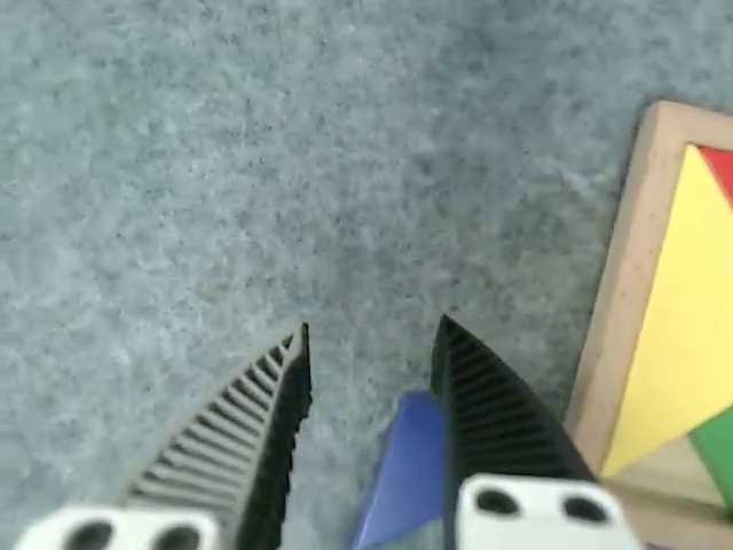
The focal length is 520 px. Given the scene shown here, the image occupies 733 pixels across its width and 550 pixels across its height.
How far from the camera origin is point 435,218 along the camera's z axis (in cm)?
15.6

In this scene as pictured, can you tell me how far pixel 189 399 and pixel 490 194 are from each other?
0.11 metres

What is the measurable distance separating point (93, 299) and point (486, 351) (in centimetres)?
11.4

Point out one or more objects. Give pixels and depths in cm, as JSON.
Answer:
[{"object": "wooden tray", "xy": [624, 321], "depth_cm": 14.9}]

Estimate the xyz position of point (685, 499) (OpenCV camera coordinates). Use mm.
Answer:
(92, 65, 149)

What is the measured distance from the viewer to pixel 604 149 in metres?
0.16

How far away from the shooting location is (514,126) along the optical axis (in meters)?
0.16

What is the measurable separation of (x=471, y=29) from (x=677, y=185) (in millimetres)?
76

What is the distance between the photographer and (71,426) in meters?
0.15

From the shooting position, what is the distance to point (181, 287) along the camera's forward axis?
154 millimetres

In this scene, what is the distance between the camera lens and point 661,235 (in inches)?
5.91

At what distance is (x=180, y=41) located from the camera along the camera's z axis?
0.16 m

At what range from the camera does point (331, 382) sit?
0.15m

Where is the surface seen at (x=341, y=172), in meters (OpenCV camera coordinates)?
(-0.007, -0.031, 0.156)

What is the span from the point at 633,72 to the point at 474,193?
0.203 feet
